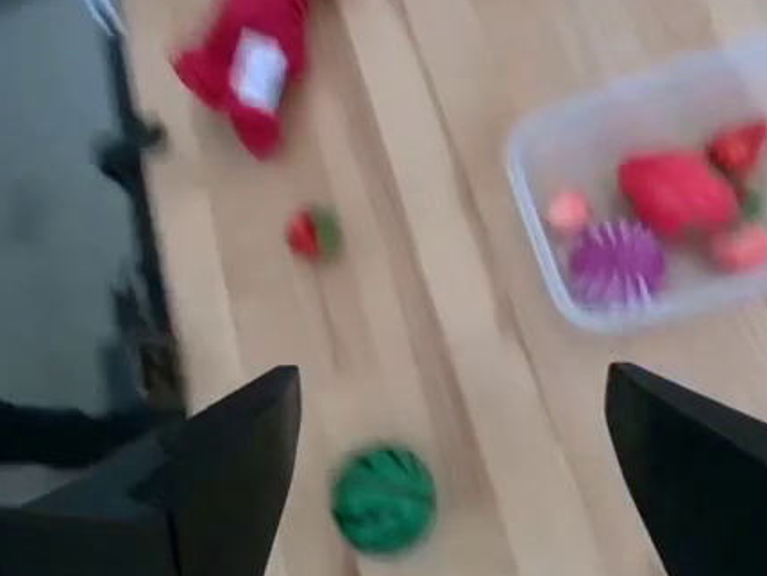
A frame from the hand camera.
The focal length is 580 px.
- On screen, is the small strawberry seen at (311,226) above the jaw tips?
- Yes.
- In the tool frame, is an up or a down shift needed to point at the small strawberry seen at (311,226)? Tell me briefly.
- The gripper should go down.
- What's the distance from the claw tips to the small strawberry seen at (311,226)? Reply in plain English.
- Distance from the fingertips to the small strawberry seen at (311,226): 28.9 cm.
